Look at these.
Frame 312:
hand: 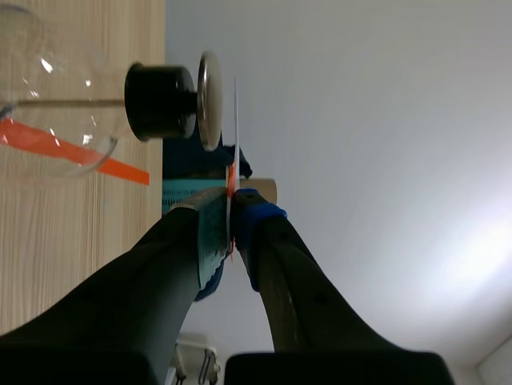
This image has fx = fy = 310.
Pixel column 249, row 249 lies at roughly 10.2 cm from the camera.
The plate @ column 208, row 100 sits 14.5 cm from the camera.
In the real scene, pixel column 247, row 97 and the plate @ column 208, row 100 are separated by 88.0 cm, point to point.
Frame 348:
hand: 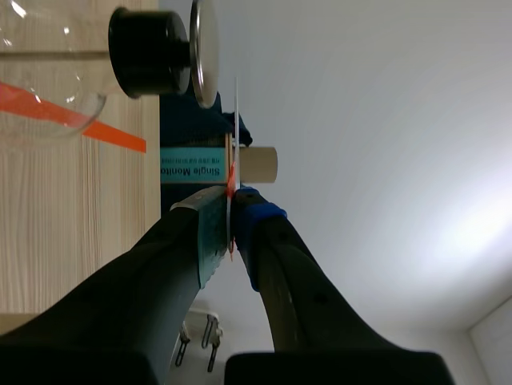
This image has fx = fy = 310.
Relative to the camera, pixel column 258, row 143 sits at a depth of 114.3 cm.
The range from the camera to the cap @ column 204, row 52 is 13.1 cm.
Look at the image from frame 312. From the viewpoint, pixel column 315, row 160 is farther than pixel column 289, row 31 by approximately 24.4 cm.
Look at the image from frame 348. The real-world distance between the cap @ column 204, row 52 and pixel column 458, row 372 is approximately 274.7 cm.
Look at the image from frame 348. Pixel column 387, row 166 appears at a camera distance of 120.1 cm.
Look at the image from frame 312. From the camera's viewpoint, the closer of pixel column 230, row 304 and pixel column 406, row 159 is pixel column 406, row 159.
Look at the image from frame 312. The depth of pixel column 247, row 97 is 98.8 cm.
